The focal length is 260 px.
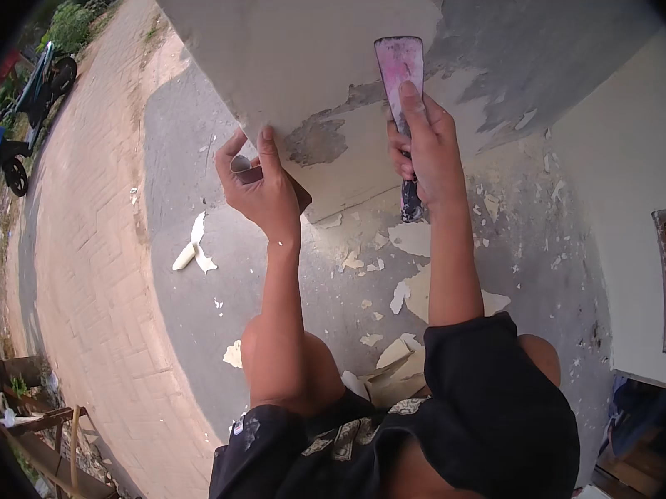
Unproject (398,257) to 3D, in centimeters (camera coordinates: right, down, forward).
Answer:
(16.3, 1.9, 62.7)

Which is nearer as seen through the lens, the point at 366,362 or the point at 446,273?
the point at 446,273

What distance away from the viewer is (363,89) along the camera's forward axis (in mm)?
218

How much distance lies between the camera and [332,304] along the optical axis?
641 mm

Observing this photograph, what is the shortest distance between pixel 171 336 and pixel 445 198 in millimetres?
887

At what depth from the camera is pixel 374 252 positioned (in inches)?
25.08

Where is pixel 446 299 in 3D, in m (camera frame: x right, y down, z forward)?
(0.139, 0.062, 0.287)

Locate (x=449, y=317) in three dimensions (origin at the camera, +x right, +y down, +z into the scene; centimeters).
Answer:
(14.9, 8.7, 29.5)

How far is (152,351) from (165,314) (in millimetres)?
212

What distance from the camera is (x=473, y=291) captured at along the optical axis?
280mm

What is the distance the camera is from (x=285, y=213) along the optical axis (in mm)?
250

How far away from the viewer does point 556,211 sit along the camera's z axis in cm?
55.9

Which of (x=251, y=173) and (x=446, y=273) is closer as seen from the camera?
(x=251, y=173)

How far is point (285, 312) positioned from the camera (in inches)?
10.92

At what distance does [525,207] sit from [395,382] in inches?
24.08

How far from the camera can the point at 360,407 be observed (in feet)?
1.460

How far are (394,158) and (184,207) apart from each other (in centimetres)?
81.5

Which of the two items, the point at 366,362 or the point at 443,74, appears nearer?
the point at 443,74

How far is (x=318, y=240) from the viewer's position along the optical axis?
2.148 feet

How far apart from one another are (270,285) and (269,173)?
0.395 ft

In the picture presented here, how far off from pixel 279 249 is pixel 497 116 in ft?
1.599
